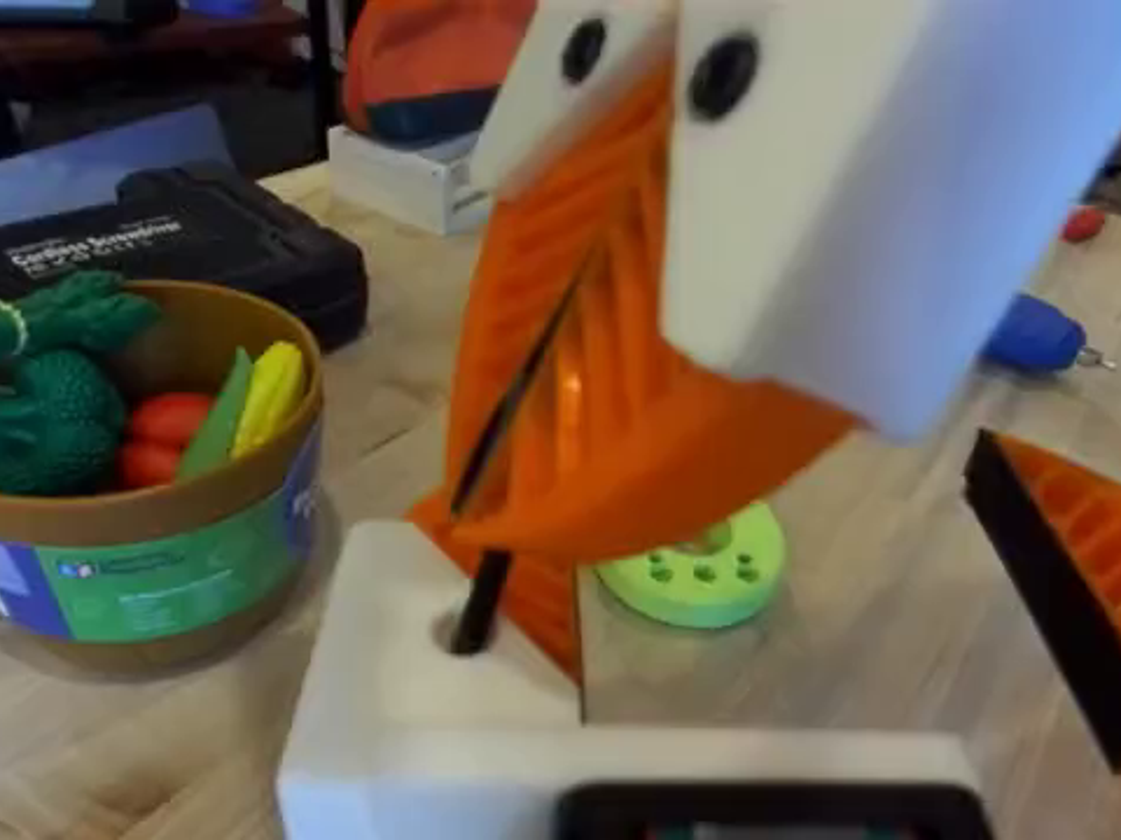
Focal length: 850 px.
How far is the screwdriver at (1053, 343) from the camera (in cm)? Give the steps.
Real size ≈ 3.9 cm
Edge pixels: (1044, 373), (1064, 313)
Apparent size = √((1064 - 1044)² + (373 - 313)²) = 63 px
Distance from the camera = focal length × real size / apparent size = 850 × 3.9 / 63 = 52.6 cm
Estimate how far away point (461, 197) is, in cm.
63.4
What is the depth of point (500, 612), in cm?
12.1
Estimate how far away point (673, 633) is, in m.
0.361
